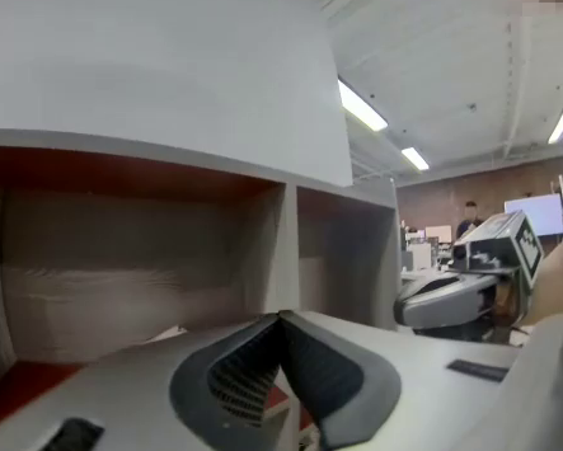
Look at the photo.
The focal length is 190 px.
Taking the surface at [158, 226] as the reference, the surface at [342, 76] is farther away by 1.50 m.
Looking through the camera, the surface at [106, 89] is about 0.16 m away.
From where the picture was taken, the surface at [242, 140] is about 0.29 m away.
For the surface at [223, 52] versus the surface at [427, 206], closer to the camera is the surface at [223, 52].
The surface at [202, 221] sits 0.24 m from the camera.
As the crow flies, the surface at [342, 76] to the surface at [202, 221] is 2.28 m.
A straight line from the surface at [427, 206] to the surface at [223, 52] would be 5.07 m long.
